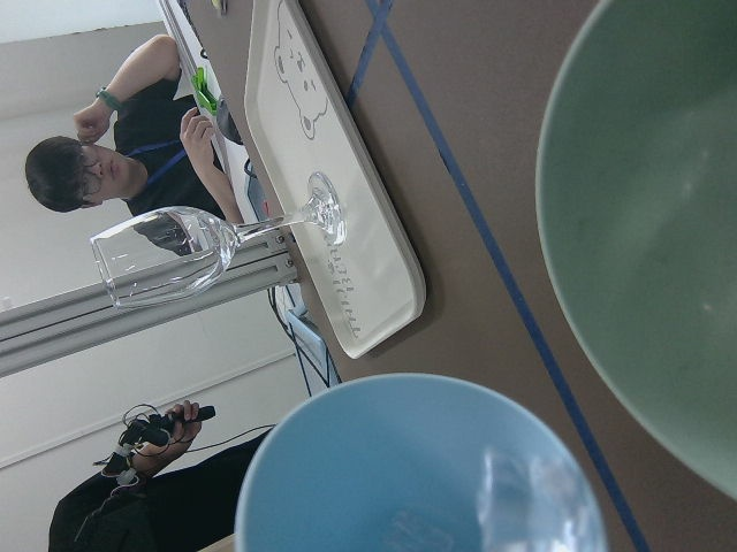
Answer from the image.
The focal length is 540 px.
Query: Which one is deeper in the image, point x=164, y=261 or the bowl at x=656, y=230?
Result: Point x=164, y=261 is more distant.
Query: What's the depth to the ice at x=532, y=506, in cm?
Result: Depth: 16.7cm.
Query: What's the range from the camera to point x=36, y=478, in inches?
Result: It's about 84.3in away.
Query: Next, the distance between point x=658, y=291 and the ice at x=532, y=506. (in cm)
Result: Around 7.8cm.
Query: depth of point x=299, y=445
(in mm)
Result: I'd estimate 174mm.
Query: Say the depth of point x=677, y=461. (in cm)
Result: About 22.1cm from the camera.
